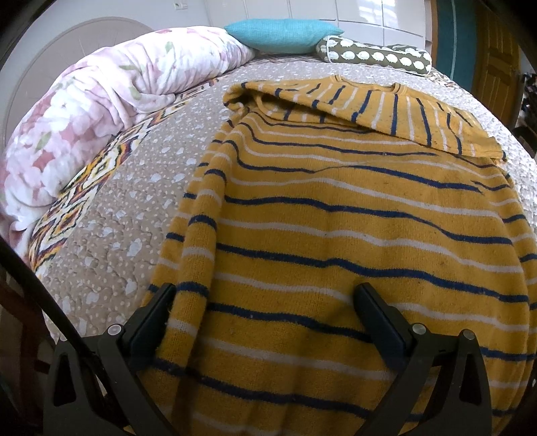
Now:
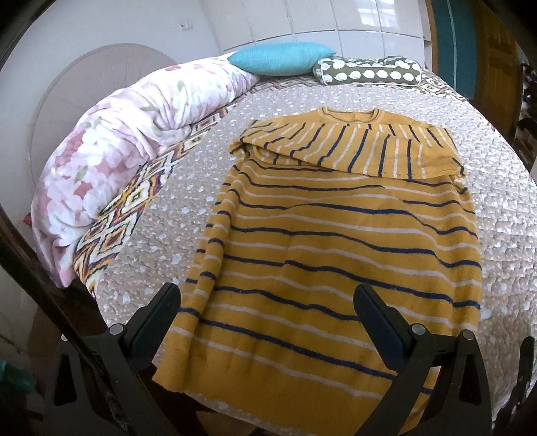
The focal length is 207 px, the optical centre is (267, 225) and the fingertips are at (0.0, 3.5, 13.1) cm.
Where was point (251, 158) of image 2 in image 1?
[254, 111]
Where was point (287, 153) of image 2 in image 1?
[308, 102]
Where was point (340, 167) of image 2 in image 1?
[381, 127]
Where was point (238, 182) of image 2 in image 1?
[237, 133]
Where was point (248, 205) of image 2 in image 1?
[250, 166]
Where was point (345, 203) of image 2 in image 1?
[403, 169]
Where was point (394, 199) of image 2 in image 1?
[459, 171]
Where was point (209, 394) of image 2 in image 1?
out of view
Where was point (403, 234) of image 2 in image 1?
[479, 218]
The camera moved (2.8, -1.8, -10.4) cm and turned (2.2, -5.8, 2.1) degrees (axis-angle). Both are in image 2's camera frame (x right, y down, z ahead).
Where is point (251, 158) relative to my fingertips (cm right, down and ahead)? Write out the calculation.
In image 1: (254, 111)
Lens distortion: too large to triangulate
Depth: about 33.7 cm
Right of the camera: about -2.6 cm
Down from the camera: about -11.3 cm
Offset = (right, down, depth) - fingertips = (-2.6, -11.3, 33.7) - (0.0, 3.5, 13.1) = (-2.6, -14.8, 20.6) cm
Would the fingertips close on that exact spot? no
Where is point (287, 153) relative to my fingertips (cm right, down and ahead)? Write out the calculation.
In image 1: (308, 102)
Lens distortion: too large to triangulate
Depth: about 29.3 cm
Right of the camera: about 3.0 cm
Down from the camera: about -10.7 cm
Offset = (right, down, depth) - fingertips = (3.0, -10.7, 29.3) - (0.0, 3.5, 13.1) = (3.0, -14.2, 16.2) cm
Would the fingertips close on that exact spot? no
